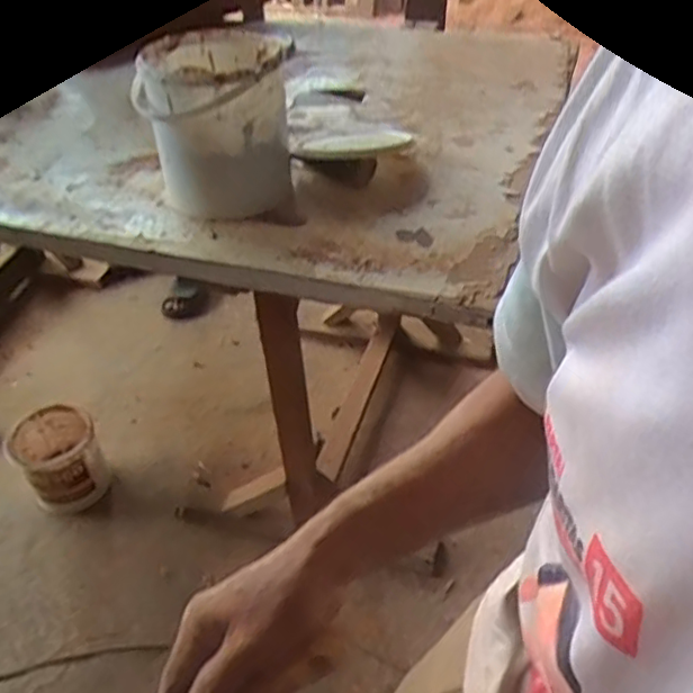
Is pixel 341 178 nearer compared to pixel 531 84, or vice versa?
pixel 341 178

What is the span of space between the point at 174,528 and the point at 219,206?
90.9 centimetres

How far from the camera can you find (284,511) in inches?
58.07

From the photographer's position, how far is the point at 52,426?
5.251 ft

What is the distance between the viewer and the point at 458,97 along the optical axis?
117.6 cm

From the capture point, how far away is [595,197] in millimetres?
256

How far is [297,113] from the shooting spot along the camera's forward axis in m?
1.13

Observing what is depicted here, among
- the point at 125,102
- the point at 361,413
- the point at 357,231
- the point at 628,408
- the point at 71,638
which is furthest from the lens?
the point at 361,413

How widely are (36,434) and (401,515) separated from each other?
1334mm

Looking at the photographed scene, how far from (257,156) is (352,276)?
0.21m

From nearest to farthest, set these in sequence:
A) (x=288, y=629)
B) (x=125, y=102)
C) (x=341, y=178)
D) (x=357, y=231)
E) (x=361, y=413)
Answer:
(x=288, y=629)
(x=357, y=231)
(x=341, y=178)
(x=125, y=102)
(x=361, y=413)

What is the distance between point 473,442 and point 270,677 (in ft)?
0.64

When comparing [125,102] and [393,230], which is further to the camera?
[125,102]

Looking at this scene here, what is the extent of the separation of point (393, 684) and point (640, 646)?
1.20m

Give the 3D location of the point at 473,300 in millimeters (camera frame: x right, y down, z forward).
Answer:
(140, -51, 761)

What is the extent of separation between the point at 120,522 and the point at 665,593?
151.5cm

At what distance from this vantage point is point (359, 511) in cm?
45.0

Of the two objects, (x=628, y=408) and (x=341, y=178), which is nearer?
(x=628, y=408)

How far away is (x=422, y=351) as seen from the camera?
190.9 centimetres

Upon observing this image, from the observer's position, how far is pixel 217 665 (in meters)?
0.42

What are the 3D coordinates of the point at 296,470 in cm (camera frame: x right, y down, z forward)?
(-9.9, 24.6, 135.5)

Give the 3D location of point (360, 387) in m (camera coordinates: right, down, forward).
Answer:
(0.035, 0.103, 1.719)

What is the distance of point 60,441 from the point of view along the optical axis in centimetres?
163.3
